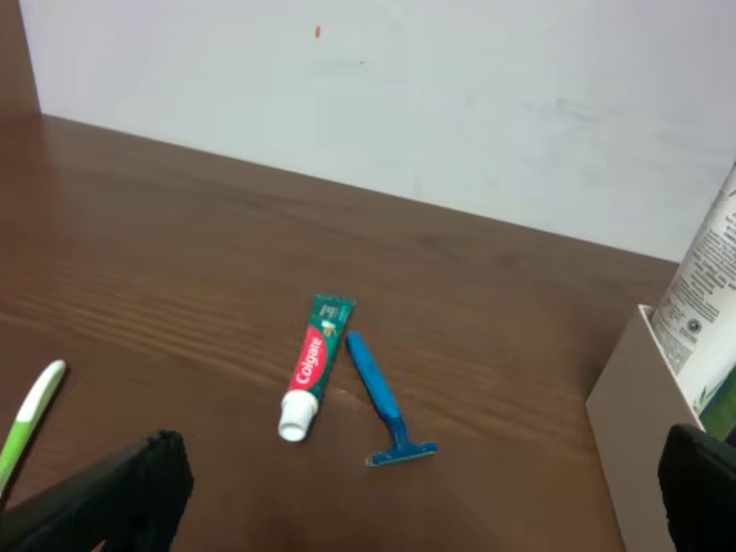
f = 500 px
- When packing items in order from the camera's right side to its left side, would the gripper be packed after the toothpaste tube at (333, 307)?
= no
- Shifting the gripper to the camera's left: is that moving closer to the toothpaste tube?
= yes
